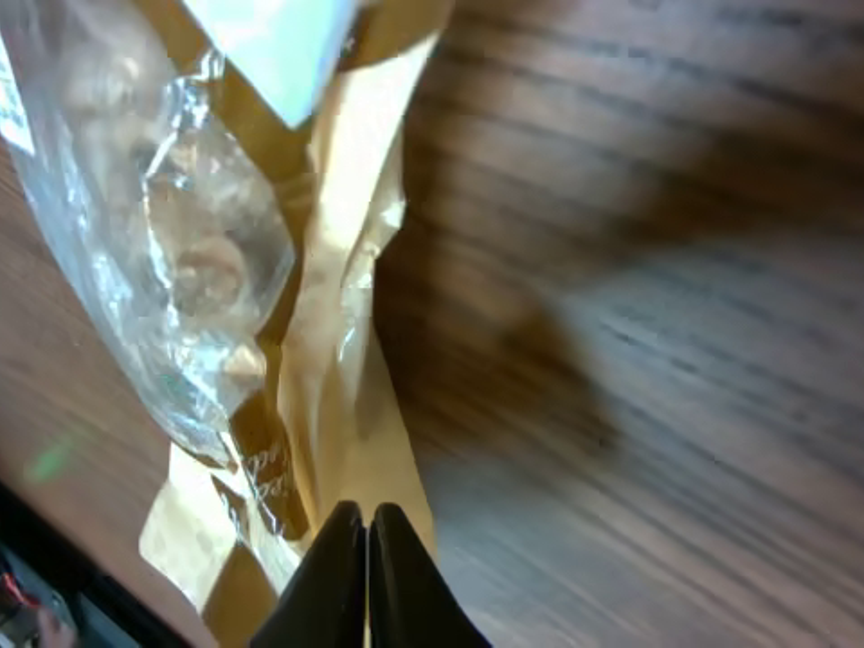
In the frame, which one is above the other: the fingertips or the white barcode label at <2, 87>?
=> The white barcode label at <2, 87>.
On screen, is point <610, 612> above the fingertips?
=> No.
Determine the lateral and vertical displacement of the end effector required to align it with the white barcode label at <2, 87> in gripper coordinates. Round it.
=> 8 cm to the left, then 7 cm up.
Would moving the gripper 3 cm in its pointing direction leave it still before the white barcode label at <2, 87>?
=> Yes.
